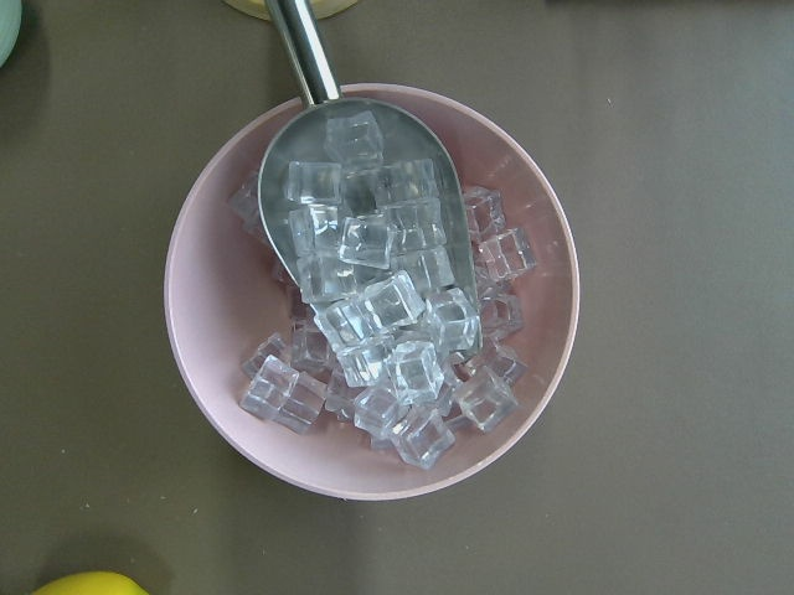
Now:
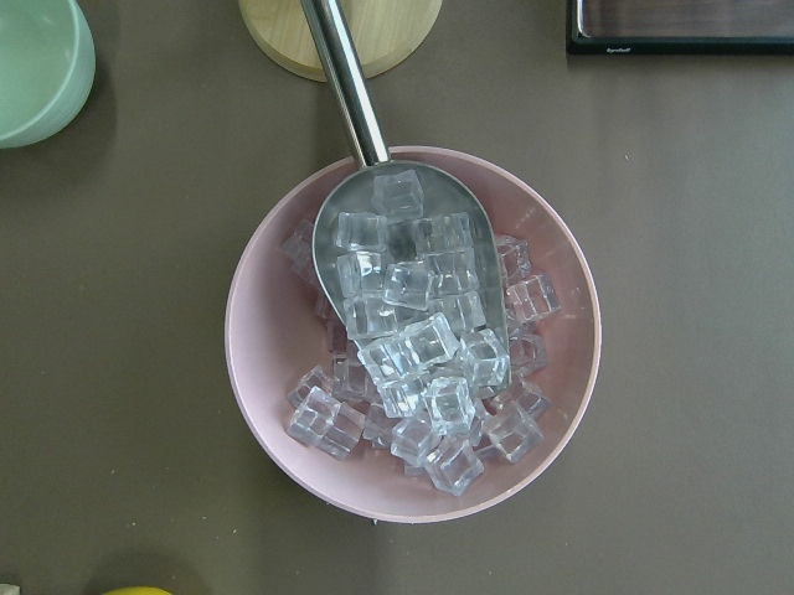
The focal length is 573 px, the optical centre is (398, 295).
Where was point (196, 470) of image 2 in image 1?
[151, 448]
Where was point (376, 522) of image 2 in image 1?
[344, 500]
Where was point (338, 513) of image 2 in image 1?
[304, 489]
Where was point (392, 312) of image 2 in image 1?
[351, 272]
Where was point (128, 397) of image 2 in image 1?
[75, 371]
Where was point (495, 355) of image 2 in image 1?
[464, 316]
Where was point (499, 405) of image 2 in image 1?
[471, 371]
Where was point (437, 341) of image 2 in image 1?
[399, 302]
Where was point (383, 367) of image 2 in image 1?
[342, 332]
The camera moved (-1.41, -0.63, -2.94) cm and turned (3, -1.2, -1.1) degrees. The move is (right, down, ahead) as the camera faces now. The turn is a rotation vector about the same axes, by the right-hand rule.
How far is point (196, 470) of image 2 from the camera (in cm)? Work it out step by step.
Same point in image 1: (151, 448)
Lens distortion: small
Corrected for the turn = (151, 448) rotated by (-3, 1.2, 1.1) degrees = (158, 474)
Parallax in x = 158 − 196 = -38 px
Pixels from centre = 158 − 398 = -240 px
Depth = (focal length × move right − pixels from centre × move ahead) ÷ parallax = (573 × (-1.41) − (-240) × (-2.94)) ÷ (-38) = (-807.93 − 705.6) ÷ (-38) = -1513.53 ÷ (-38) = 39.8 cm
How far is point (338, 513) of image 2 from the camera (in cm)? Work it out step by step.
Same point in image 1: (304, 489)
Lens distortion: small
Corrected for the turn = (304, 489) rotated by (-3, 1.2, 1.1) degrees = (311, 521)
Parallax in x = 311 − 338 = -27 px
Pixels from centre = 311 − 398 = -87 px
Depth = (focal length × move right − pixels from centre × move ahead) ÷ parallax = (573 × (-1.41) − (-87) × (-2.94)) ÷ (-27) = (-807.93 − 255.78) ÷ (-27) = -1063.71 ÷ (-27) = 39.4 cm
